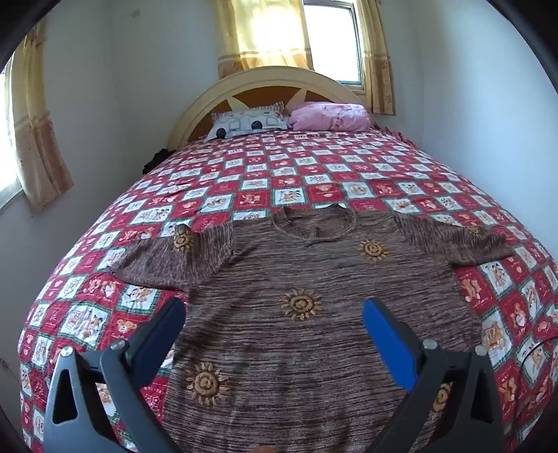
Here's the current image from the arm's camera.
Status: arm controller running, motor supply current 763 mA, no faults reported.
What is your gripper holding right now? Nothing that I can see.
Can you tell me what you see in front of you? I see a bedroom where a brown patterned long-sleeved garment is spread out on a bed with a red and white patchwork cover, with pillows against an arched headboard and curtained windows behind.
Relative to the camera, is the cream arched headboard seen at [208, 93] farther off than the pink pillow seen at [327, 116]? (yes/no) Yes
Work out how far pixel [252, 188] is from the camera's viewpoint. 0.590 metres
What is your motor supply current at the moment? 763 mA.
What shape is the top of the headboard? A rounded arch.
